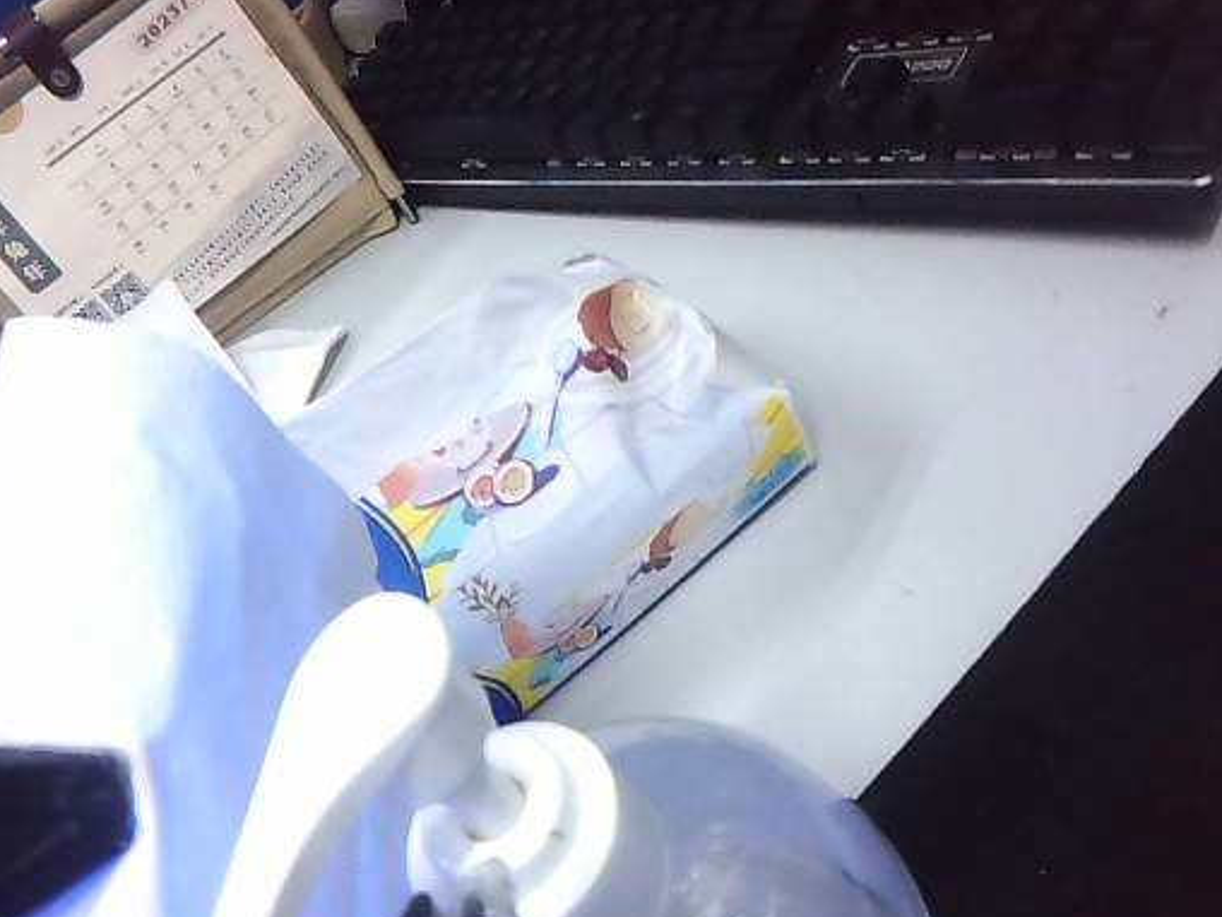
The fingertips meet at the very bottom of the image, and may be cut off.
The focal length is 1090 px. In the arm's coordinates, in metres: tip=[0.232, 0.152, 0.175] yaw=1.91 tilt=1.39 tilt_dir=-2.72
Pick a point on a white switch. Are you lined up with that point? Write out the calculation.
White switch: at (345, 805)
Going straight down, the gripper lands: below the picture
Error right in the picture ≈ -0.009 m
Error up in the picture ≈ 0.010 m
Picture right, in the arm's axes = (cos(yaw), sin(yaw)) = (cos(1.91), sin(1.91)) = (-0.333, 0.943)
Picture up, in the arm's axes = (-sin(yaw), cos(yaw)) = (-0.943, -0.333)
Move = error right · picture right + error up · picture up = -0.009 · (-0.333, 0.943) + 0.010 · (-0.943, -0.333) = (-0.006, -0.012) m
New position = tip + move = (0.232, 0.152) + (-0.006, -0.012) = (0.226, 0.140) m
Distance to move = √((-0.006)² + (-0.012)²) = 0.013 m
Lined up (within 0.02 m)? 0.013 < 0.02, so yes
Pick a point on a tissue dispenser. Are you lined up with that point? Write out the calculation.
Tissue dispenser: at (559, 477)
Going straight down, the gripper lands: below the picture
Error right in the picture ≈ -0.033 m
Error up in the picture ≈ 0.163 m
Picture right, in the arm's axes = (cos(yaw), sin(yaw)) = (cos(1.91), sin(1.91)) = (-0.333, 0.943)
Picture up, in the arm's axes = (-sin(yaw), cos(yaw)) = (-0.943, -0.333)
Move = error right · picture right + error up · picture up = -0.033 · (-0.333, 0.943) + 0.163 · (-0.943, -0.333) = (-0.143, -0.085) m
New position = tip + move = (0.232, 0.152) + (-0.143, -0.085) = (0.089, 0.067) m
Distance to move = √((-0.143)² + (-0.085)²) = 0.166 m
Lined up (within 0.02 m)? 0.166 ≥ 0.02, so no
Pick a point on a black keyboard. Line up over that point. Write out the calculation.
Black keyboard: at (799, 56)
Going straight down, the gripper lands: below the picture
Error right in the picture ≈ 0.057 m
Error up in the picture ≈ 0.354 m
Picture right, in the arm's axes = (cos(yaw), sin(yaw)) = (cos(1.91), sin(1.91)) = (-0.333, 0.943)
Picture up, in the arm's axes = (-sin(yaw), cos(yaw)) = (-0.943, -0.333)
Move = error right · picture right + error up · picture up = 0.057 · (-0.333, 0.943) + 0.354 · (-0.943, -0.333) = (-0.353, -0.064) m
New position = tip + move = (0.232, 0.152) + (-0.353, -0.064) = (-0.121, 0.088) m
Distance to move = √((-0.353)² + (-0.064)²) = 0.359 m
Lined up before the move (within 0.02 m)? 0.359 ≥ 0.02, so no
